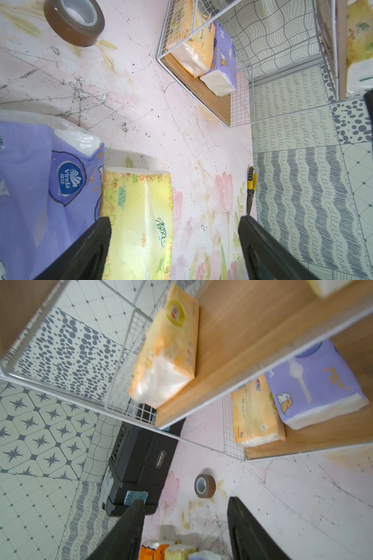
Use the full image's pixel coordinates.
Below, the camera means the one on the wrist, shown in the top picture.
[request] What lateral correction lines the TCP up with the purple box at 14,181?
A) right: 107 mm B) left: 107 mm
[reply] B
[request] remaining fingertip advance to the purple box at 14,181?
A) 50 mm B) 18 mm C) 30 mm D) 84 mm
[reply] B
[request] To aim at the purple box at 14,181, must I shift up or down in what my camera sees?
A) down B) up
[reply] B
